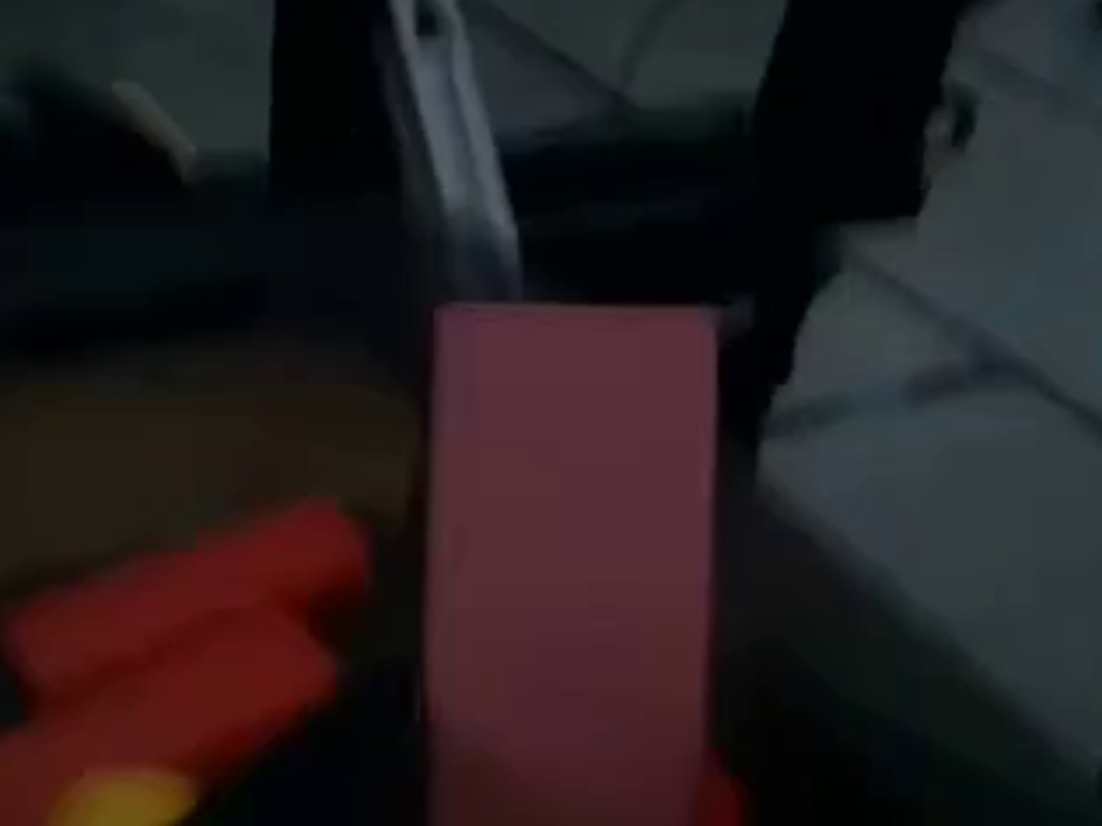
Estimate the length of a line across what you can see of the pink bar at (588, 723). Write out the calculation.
True span ≈ 2.2 cm
Endpoints: (428, 719), (705, 727)
Span in pixels = √((705 - 428)² + (727 - 719)²) = 277 px
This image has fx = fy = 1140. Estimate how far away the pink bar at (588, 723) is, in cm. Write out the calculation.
Distance from the camera = focal length × true span / span in pixels = 1140 × 2.2 / 277 = 9.1 cm
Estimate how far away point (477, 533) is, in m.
0.090
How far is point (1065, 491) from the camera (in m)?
1.949
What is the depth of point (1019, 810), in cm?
7.3
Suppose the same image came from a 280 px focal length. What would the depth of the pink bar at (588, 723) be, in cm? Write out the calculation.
Distance from the camera = focal length × true span / span in pixels = 280 × 2.2 / 277 = 2.2 cm
